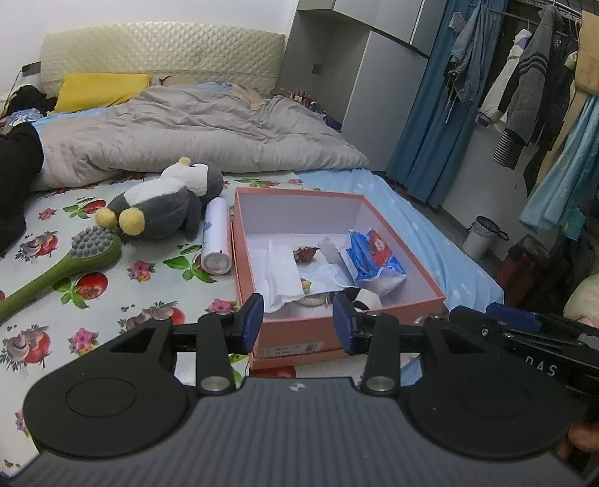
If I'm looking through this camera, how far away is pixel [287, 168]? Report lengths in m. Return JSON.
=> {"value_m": 0.909}
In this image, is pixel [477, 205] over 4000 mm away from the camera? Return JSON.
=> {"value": false}
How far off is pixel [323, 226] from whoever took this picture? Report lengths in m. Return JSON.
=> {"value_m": 0.676}
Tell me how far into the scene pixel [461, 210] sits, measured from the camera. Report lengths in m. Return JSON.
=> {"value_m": 2.169}
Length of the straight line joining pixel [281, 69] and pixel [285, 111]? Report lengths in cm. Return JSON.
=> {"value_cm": 94.2}
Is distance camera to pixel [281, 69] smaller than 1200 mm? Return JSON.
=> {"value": false}
